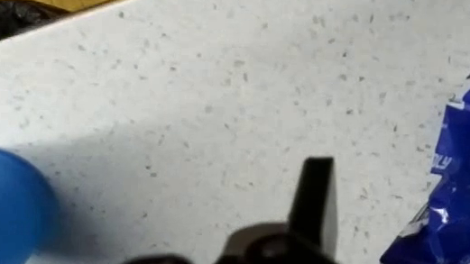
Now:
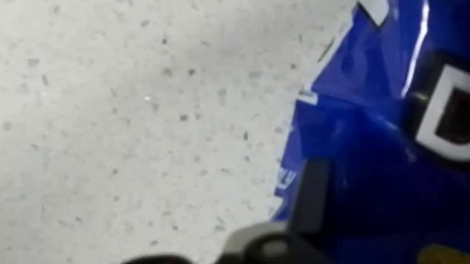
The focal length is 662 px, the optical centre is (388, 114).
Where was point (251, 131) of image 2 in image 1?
[400, 125]
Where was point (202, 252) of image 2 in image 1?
[347, 215]
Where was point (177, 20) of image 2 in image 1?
[356, 40]
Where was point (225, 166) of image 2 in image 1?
[376, 150]
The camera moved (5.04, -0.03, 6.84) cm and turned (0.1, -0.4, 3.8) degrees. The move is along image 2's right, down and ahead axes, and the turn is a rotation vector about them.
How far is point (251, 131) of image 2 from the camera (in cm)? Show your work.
Same point in image 1: (400, 125)
Lens distortion: small
Corrected for the turn = (400, 125) rotated by (-0.1, 0.4, -3.8) degrees = (405, 125)
Shift in x = 405 - 251 = 154 px
Pixels from centre = 405 - 388 = 17 px
Depth = (focal length × move right - pixels from centre × move ahead) / shift = (662 × 5.04 - 17 × 6.84) / 154 = (3336.48 - 116.28) / 154 = 3220.2 / 154 = 20.9 cm
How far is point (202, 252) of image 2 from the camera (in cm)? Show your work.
Same point in image 1: (347, 215)
Lens distortion: small
Corrected for the turn = (347, 215) rotated by (-0.1, 0.4, -3.8) degrees = (358, 218)
Shift in x = 358 - 202 = 156 px
Pixels from centre = 358 - 388 = -30 px
Depth = (focal length × move right - pixels from centre × move ahead) / shift = (662 × 5.04 - (-30) × 6.84) / 156 = (3336.48 - (-205.2)) / 156 = 3541.68 / 156 = 22.7 cm
